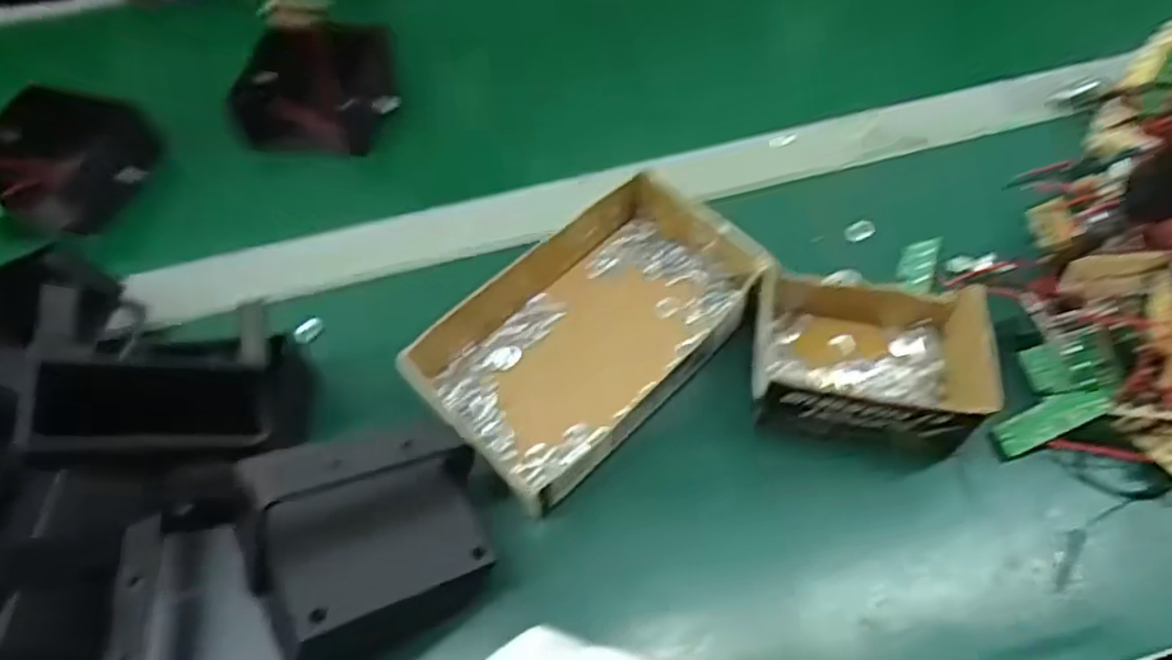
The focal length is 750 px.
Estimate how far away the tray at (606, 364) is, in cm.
39.9
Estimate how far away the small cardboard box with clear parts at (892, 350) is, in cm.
37.9
